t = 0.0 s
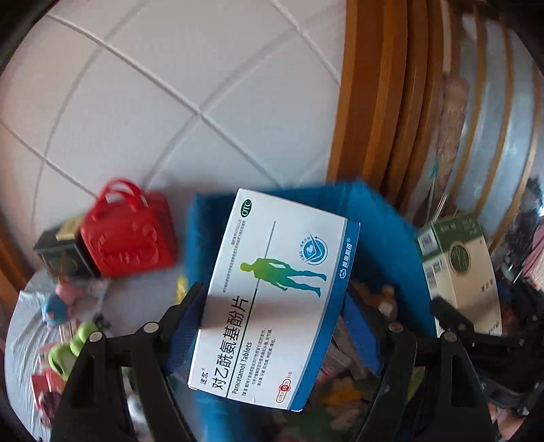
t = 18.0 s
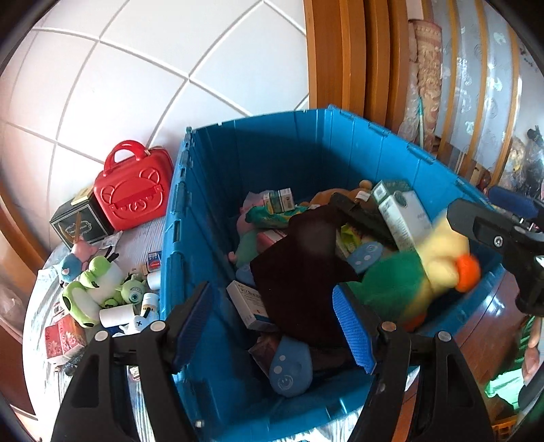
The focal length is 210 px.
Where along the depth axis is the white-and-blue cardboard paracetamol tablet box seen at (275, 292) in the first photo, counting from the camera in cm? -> Close to 10 cm.
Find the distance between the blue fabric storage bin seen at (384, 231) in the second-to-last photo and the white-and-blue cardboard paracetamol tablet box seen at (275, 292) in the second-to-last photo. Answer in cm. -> roughly 40 cm
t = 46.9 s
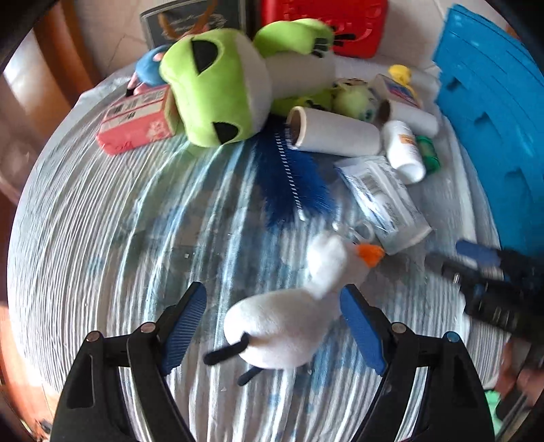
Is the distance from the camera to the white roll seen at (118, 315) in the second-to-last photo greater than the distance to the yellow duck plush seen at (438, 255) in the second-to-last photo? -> yes
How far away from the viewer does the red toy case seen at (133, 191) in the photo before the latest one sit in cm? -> I'd estimate 54 cm.
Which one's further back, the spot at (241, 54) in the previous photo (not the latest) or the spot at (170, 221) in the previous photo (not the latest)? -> The spot at (241, 54) in the previous photo (not the latest), I'd say.
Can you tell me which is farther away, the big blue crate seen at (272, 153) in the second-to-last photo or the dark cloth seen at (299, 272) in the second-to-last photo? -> The big blue crate is the more distant one.
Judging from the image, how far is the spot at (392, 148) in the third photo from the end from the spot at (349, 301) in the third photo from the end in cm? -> 76 cm
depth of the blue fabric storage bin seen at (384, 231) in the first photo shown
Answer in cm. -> 41 cm or so.
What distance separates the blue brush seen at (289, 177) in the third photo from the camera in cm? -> I'd say 20 cm.
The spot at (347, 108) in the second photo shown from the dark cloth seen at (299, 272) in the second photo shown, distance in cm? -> That's roughly 68 cm.
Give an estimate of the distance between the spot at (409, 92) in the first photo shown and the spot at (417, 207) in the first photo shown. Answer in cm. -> They're about 59 cm apart.
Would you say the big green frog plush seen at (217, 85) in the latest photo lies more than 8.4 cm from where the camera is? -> yes
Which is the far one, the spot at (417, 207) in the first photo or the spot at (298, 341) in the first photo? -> The spot at (417, 207) in the first photo is the farther one.
